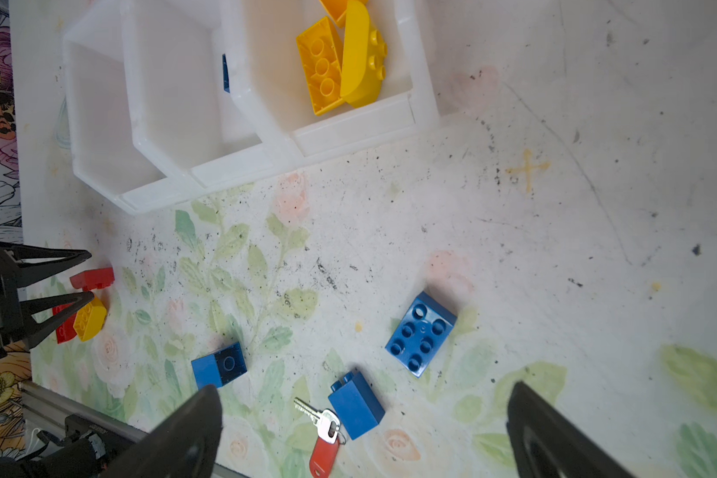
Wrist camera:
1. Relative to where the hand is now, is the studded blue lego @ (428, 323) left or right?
right
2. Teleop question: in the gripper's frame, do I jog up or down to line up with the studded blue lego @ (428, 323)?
down
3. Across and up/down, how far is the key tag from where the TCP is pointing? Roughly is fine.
left by 4 centimeters, down by 21 centimeters
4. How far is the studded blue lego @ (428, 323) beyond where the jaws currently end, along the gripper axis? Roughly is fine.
~10 centimeters
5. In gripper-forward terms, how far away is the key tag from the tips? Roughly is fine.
~9 centimeters
